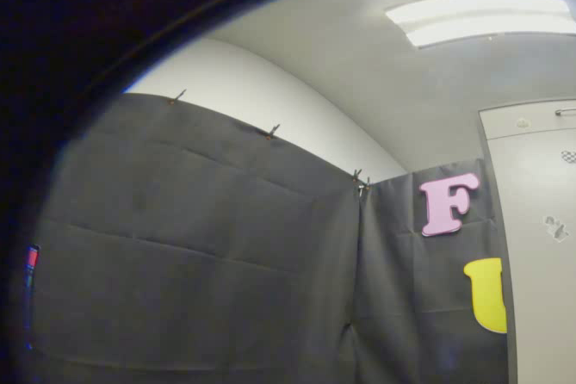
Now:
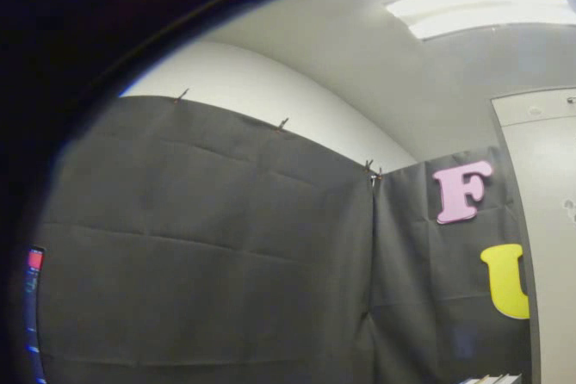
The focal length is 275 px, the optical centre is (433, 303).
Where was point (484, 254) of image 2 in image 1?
[467, 268]
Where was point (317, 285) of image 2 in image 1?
[301, 294]
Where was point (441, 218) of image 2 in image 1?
[426, 230]
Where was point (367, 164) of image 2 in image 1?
[355, 174]
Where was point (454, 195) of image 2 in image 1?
[439, 208]
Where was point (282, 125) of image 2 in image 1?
[273, 131]
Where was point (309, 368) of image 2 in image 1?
[291, 377]
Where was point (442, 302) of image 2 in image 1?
[425, 314]
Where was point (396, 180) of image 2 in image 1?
[383, 191]
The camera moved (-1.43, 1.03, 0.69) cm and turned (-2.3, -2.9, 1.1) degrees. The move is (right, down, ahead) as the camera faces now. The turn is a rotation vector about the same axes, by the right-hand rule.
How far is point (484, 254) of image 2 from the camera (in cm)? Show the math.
In image 1: (467, 268)
Lens distortion: too large to triangulate
Depth ≈ 111.8 cm
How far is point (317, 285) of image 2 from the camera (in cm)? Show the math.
In image 1: (301, 294)
Lens distortion: too large to triangulate
Depth ≈ 102.8 cm
